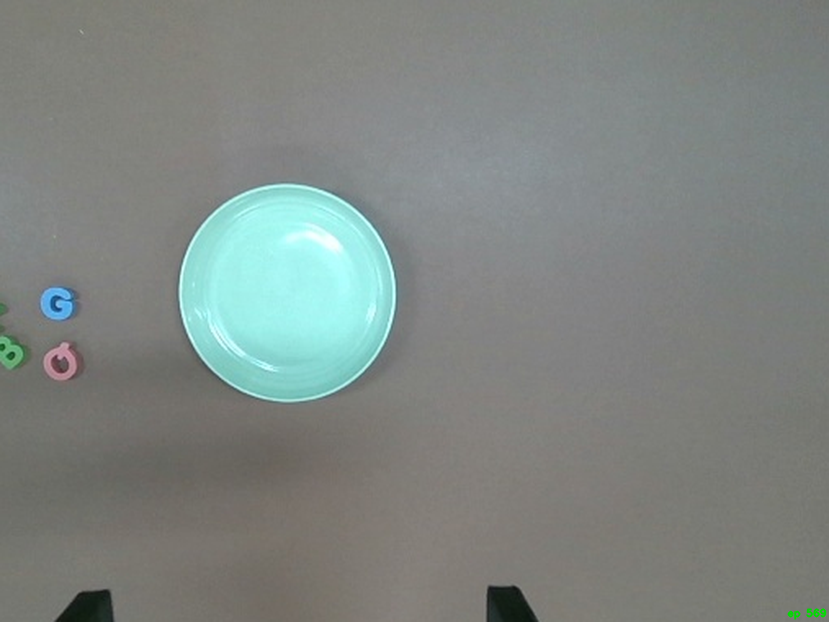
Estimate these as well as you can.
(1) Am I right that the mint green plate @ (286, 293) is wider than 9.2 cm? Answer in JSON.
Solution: {"estimate": true}
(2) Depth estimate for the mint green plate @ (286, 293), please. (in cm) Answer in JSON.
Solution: {"estimate_cm": 60.1}
